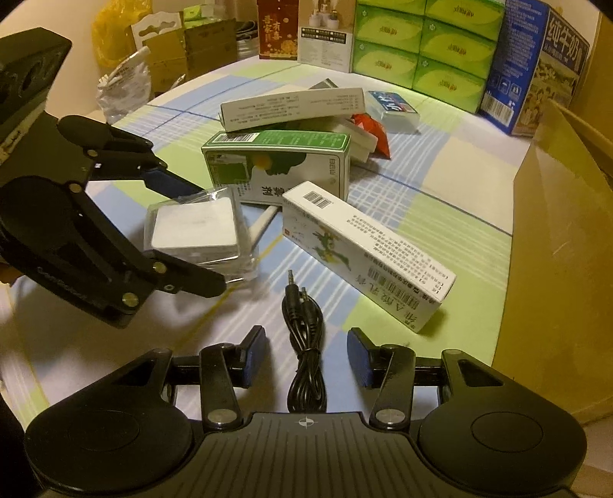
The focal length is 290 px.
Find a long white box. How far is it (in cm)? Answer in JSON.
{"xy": [368, 257], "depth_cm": 16.5}
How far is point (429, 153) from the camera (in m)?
0.304
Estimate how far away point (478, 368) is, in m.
0.073
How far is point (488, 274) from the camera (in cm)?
20.1
